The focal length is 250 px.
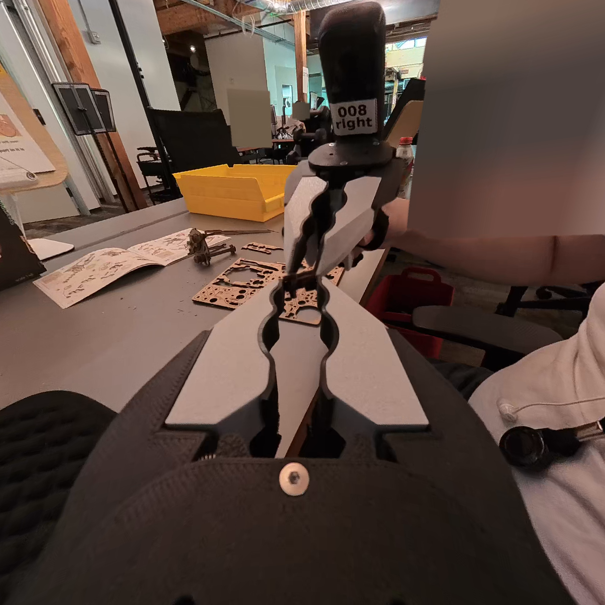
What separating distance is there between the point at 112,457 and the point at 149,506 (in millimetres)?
19

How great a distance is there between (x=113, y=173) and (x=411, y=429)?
3.267 metres

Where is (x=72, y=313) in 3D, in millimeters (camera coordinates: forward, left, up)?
(335, 304, -14)

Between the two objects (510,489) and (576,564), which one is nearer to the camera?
(510,489)

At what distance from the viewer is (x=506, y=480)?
0.175 feet

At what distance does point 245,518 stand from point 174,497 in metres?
0.014

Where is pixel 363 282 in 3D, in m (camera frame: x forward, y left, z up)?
(0.371, -0.089, 0.029)

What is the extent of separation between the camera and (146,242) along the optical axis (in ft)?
1.749

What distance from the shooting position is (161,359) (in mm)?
260

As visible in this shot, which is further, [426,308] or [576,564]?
[426,308]

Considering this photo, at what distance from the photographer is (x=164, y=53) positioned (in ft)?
15.293

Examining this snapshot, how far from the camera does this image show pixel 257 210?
60.9 centimetres

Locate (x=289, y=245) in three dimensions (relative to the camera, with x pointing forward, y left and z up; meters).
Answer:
(0.171, 0.009, 0.039)

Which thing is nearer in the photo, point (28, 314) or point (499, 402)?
point (499, 402)

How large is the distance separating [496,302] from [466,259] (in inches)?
56.45

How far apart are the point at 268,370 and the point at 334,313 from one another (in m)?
0.038

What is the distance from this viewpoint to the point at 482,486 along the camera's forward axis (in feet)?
0.171

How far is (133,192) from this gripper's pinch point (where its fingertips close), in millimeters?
3221

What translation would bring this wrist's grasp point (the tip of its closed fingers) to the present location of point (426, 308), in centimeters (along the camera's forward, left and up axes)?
(34.4, -24.4, -2.7)

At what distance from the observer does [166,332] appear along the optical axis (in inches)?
11.56

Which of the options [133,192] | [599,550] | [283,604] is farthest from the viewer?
[133,192]

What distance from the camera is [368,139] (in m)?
0.231

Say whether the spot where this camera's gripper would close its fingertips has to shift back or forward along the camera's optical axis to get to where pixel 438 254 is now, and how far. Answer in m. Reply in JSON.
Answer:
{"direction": "forward", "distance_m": 0.169}

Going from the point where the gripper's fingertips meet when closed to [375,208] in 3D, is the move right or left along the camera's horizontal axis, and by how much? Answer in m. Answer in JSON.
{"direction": "right", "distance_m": 0.051}

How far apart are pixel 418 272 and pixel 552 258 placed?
0.940 meters

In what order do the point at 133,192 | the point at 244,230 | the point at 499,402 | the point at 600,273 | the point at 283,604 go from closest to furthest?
the point at 283,604, the point at 499,402, the point at 600,273, the point at 244,230, the point at 133,192

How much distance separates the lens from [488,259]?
1.035 feet
